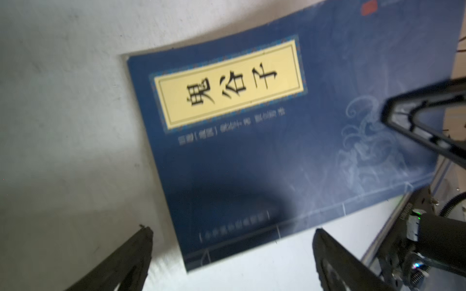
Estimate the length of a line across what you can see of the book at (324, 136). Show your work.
Real size ≈ 13.3 cm
Opposite edges: (290, 14), (346, 214)
Apparent size = √((346 − 290)² + (214 − 14)²) = 208 px
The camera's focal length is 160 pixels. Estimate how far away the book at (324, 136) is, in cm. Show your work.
Distance from the camera = focal length × real size ÷ apparent size = 160 × 13.3 ÷ 208 = 10.2 cm
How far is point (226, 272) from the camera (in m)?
0.128
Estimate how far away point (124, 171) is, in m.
0.100
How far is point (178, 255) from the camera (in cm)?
11.3
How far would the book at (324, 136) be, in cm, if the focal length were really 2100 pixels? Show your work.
Distance from the camera = focal length × real size ÷ apparent size = 2100 × 13.3 ÷ 208 = 134.3 cm
